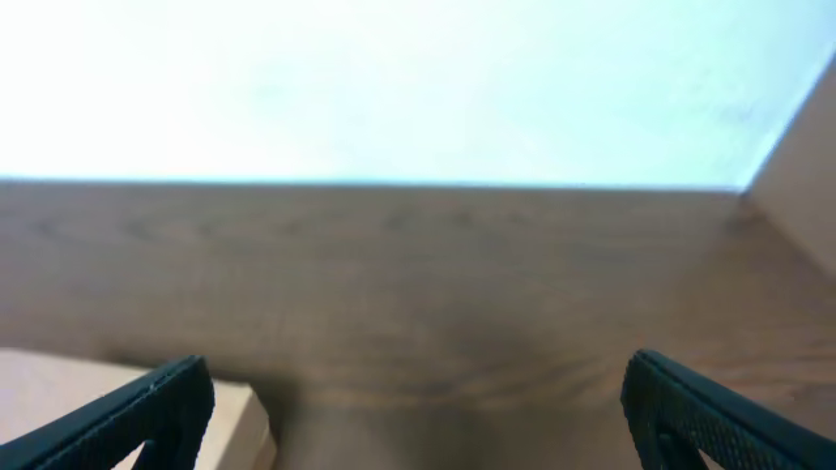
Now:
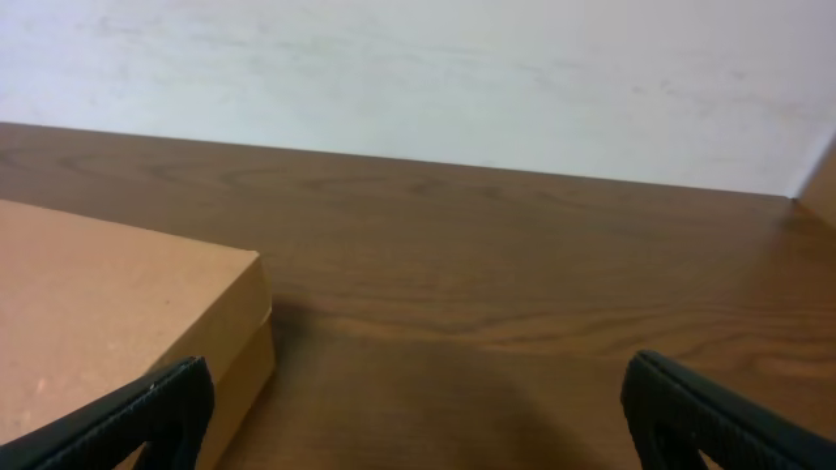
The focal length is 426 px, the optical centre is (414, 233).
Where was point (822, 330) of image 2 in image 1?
[749, 351]
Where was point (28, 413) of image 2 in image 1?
out of view
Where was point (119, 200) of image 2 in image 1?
[104, 271]
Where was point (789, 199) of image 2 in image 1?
[738, 194]
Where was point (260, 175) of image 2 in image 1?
[237, 222]
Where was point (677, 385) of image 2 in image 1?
on the gripper
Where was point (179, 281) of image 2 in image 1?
hidden
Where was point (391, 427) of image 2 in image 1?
out of view
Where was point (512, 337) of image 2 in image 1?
[482, 392]
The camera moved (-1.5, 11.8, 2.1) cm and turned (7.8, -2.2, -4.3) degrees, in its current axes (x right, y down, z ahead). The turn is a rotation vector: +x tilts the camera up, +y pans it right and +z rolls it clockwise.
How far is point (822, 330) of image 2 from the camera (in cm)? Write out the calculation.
Match in image 1: (749, 351)
Lens distortion: small
With the camera's turn undone = (749, 351) rotated by (-7.8, 2.2, 4.3) degrees = (783, 450)
Parallax in y = 450 - 330 = 120 px
Pixels from centre = 450 - 233 = 217 px
Depth = (focal length * move down - pixels from centre * move ahead) / parallax = (426 * 11.8 - 217 * 2.1) / 120 = (5026.8 - 455.7) / 120 = 4571.1 / 120 = 38.1 cm
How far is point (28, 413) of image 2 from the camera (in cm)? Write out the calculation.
Match in image 1: out of view, so can't triangulate
Depth by eye ≈ 14.8 cm
